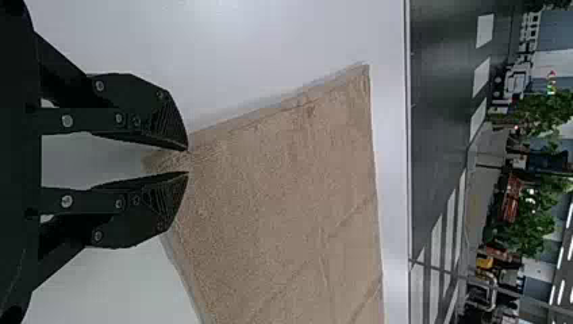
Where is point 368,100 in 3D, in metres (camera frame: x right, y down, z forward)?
(0.120, -0.089, 0.431)

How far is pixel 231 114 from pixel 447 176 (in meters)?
5.296

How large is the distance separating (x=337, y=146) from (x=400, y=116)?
8.85 inches

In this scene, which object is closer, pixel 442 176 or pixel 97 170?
pixel 97 170

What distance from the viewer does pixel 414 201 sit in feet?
11.789

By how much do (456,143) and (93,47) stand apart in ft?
18.693

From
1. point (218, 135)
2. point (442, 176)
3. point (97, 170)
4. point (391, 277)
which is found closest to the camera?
point (97, 170)

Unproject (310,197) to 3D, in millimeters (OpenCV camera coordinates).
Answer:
(28, 45, 352)

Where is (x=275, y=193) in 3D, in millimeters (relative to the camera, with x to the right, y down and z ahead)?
(-12, 34, 306)

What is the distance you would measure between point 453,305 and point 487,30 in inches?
242.38

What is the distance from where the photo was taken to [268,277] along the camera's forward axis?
0.314m

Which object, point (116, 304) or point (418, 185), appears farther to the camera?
point (418, 185)

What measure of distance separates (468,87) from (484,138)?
240.3cm

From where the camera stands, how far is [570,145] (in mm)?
10077

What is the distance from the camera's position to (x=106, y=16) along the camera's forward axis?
0.180 metres

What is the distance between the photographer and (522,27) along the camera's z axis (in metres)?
11.036

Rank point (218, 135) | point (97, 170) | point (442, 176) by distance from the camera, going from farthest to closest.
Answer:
1. point (442, 176)
2. point (218, 135)
3. point (97, 170)

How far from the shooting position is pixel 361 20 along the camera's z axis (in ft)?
1.299

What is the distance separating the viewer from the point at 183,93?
224 millimetres

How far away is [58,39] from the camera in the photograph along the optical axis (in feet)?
0.542

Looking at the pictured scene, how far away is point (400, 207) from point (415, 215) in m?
3.438

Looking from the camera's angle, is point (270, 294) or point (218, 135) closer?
point (218, 135)

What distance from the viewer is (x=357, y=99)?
405 millimetres
